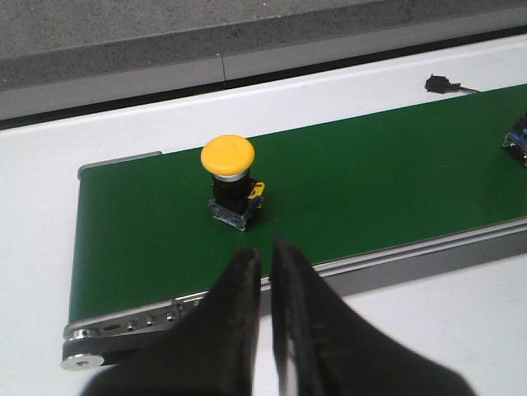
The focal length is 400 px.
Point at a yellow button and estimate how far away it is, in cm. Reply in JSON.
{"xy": [227, 156], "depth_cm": 27.9}
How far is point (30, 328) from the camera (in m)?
0.355
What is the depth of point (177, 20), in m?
0.491
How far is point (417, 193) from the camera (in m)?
0.346
